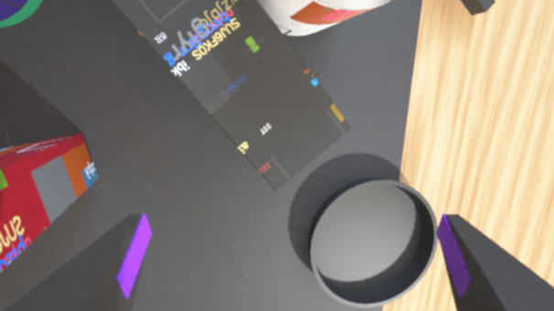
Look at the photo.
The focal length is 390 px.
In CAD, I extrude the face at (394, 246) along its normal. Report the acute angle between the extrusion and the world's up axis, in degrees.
0 deg
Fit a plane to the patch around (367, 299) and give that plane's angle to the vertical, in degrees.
7 deg
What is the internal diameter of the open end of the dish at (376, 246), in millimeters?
93 millimetres
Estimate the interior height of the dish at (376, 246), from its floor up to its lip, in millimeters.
16 millimetres
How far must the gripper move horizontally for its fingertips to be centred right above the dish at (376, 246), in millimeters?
113 millimetres
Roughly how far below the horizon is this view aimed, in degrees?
75 deg
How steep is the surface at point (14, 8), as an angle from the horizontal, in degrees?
90 deg
